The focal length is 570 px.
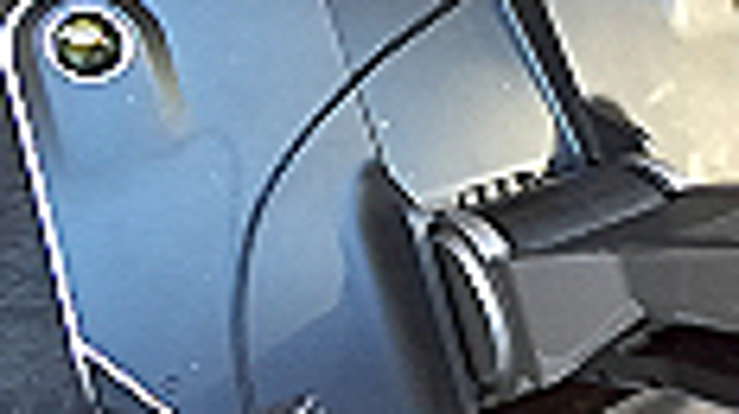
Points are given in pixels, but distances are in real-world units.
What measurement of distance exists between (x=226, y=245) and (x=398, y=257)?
11.8cm

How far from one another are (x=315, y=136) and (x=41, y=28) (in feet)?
0.634

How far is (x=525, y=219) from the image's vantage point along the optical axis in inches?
14.06

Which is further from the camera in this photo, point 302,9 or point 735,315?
point 302,9

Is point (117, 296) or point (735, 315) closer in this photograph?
point (735, 315)

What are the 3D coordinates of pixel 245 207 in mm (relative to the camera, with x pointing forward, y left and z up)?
(399, 86, 0)

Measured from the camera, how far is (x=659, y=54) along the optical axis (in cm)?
50.9

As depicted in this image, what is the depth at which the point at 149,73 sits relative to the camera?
15.51 inches

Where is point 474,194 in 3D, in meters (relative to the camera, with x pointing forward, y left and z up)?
(0.467, -0.087, 0.011)

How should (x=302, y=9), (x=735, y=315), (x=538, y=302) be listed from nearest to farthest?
(x=735, y=315)
(x=538, y=302)
(x=302, y=9)

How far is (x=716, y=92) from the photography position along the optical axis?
20.44 inches

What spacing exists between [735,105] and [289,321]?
454 mm

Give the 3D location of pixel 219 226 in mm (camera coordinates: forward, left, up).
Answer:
(393, 101, -13)

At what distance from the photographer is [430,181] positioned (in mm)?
459

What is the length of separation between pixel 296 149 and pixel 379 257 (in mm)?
96

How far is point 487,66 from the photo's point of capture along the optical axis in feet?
1.631

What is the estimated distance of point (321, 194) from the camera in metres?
0.413

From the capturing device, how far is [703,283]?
224 millimetres

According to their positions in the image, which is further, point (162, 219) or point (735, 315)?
point (162, 219)

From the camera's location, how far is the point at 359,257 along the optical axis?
0.409m

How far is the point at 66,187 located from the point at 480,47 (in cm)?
34.6

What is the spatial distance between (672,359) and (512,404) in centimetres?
20.3

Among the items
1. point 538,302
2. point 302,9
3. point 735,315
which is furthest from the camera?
point 302,9
